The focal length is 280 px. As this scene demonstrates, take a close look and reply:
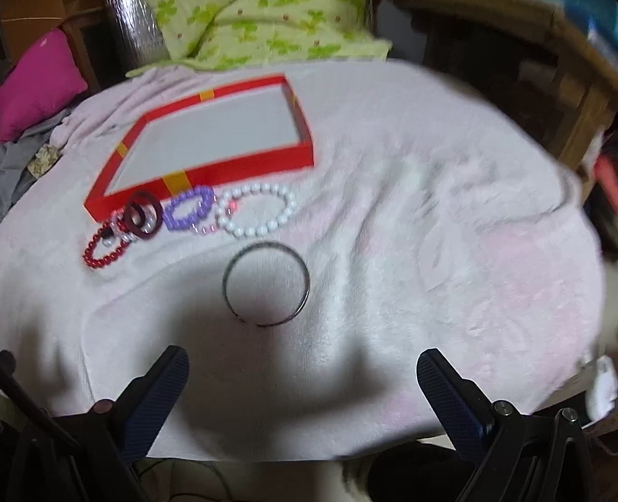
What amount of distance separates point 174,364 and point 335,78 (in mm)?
553

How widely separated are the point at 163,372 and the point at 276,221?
157 millimetres

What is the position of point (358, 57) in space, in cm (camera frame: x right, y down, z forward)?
(13.4, -52.3, 59.7)

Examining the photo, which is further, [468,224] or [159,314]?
[468,224]

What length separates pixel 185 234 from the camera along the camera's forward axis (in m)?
0.23

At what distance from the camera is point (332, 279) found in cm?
19.0

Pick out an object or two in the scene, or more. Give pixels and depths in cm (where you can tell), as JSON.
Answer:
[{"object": "blanket", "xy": [431, 244], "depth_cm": 20.3}, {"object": "red box", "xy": [225, 172], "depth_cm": 24.7}, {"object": "white pearl bracelet", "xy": [258, 212]}, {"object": "thin metal bangle", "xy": [267, 284]}]

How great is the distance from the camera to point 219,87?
1.297ft

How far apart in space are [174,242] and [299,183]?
0.12 m

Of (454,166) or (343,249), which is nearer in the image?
(343,249)

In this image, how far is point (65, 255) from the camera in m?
0.23

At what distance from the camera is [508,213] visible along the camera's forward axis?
22.3cm

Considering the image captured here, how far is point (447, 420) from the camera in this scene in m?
0.07

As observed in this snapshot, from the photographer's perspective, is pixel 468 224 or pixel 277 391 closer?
pixel 277 391

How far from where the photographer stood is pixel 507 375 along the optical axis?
0.16m

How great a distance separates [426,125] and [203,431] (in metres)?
0.42

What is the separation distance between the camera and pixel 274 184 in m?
0.24

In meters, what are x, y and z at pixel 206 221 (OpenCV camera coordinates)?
(-0.090, -0.027, 0.231)
